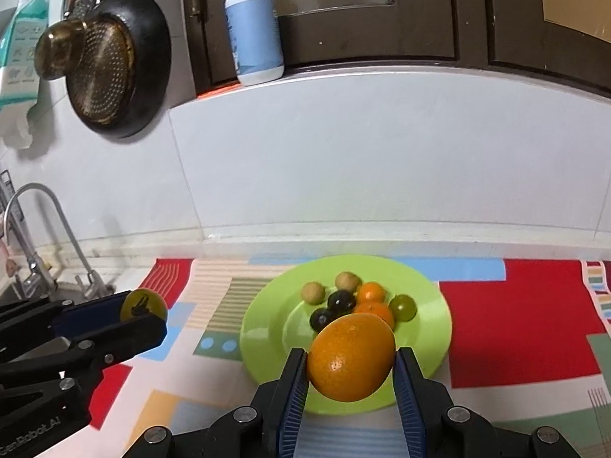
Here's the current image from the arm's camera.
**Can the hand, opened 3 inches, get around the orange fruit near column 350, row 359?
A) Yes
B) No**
A

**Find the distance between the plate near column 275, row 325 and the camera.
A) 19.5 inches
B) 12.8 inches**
B

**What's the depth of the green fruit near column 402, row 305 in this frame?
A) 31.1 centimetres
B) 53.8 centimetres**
A

